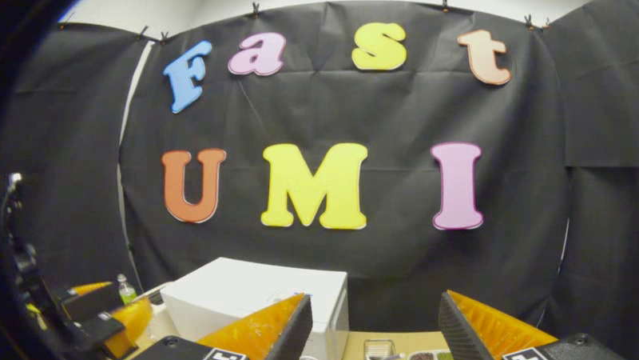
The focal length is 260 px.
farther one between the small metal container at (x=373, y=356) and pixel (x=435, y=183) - pixel (x=435, y=183)
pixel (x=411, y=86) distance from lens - 30.1 in
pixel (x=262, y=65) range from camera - 34.0 in
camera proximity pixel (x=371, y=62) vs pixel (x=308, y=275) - pixel (x=308, y=275)
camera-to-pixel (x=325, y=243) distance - 32.4 in
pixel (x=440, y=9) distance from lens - 28.5 in
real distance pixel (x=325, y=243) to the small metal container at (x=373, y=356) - 17.1 in
